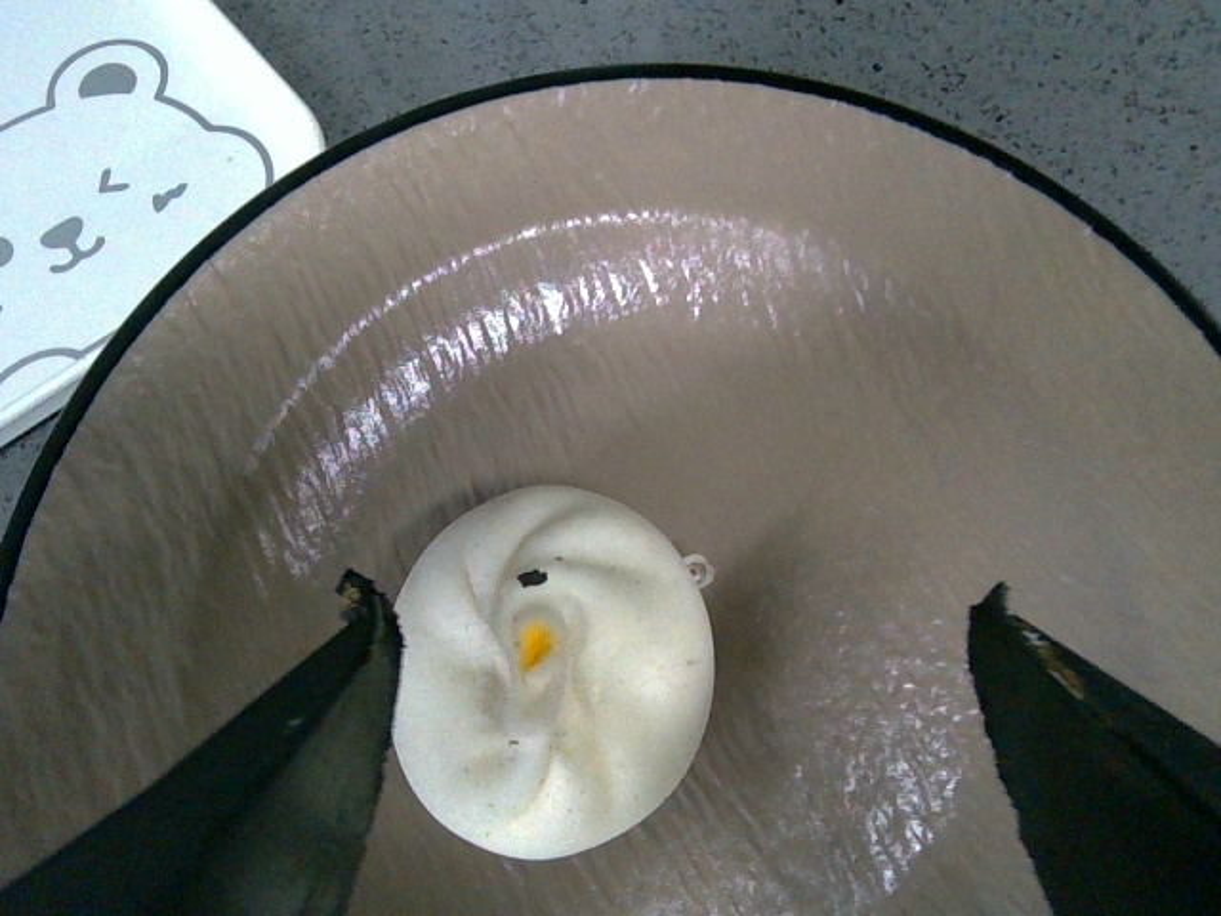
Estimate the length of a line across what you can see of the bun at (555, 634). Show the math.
Physical size ≈ 6.0 cm
Opposite edges: (548, 860), (561, 486)
Size in the image = √((561 - 548)² + (860 - 486)²) = 374 px
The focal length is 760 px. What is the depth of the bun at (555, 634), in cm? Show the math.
Depth = focal length × physical size / size in the image = 760 × 6.0 / 374 = 12.2 cm
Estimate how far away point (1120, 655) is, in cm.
13.0
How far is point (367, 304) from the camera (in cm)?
15.3
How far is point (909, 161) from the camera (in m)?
0.145
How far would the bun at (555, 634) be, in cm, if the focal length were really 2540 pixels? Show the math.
Depth = focal length × physical size / size in the image = 2540 × 6.0 / 374 = 40.7 cm
